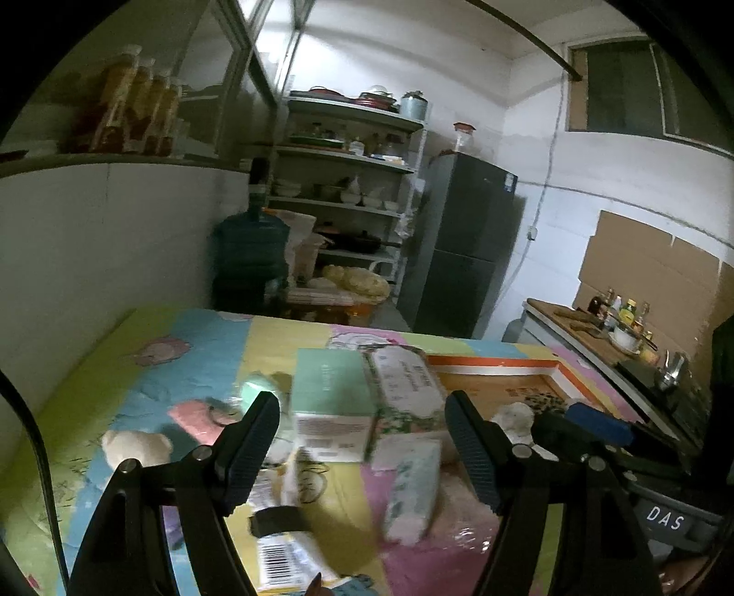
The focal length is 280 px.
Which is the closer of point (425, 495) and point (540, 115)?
point (425, 495)

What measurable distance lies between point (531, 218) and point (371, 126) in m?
1.469

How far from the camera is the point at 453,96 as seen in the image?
6.065ft

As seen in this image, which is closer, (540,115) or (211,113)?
(211,113)

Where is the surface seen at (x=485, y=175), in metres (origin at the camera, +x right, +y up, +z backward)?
(0.849, 1.012, -1.658)

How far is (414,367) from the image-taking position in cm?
29.2

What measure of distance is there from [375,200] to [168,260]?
63.31 inches

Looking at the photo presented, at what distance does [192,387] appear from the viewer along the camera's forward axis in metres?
0.273

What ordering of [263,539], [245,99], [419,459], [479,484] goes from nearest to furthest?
[479,484], [263,539], [419,459], [245,99]

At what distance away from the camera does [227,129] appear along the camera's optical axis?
91.3cm

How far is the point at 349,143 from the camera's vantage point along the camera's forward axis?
6.170 feet

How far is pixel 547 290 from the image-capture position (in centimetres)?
168.3

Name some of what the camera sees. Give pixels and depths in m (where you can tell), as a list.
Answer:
- mint green box [330,390]: 0.226 m
- small pale tissue pack [413,486]: 0.168 m
- water jug [250,257]
- pink pouch [197,415]: 0.218 m
- barcode packet [275,555]
- dark fridge [464,248]: 1.939 m

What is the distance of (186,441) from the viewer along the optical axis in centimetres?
20.7

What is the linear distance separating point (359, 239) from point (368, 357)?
6.000 feet

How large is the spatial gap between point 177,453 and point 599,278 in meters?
1.908

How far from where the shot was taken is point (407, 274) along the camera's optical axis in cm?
233.0

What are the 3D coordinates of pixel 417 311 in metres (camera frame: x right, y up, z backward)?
(0.403, 0.062, -2.114)
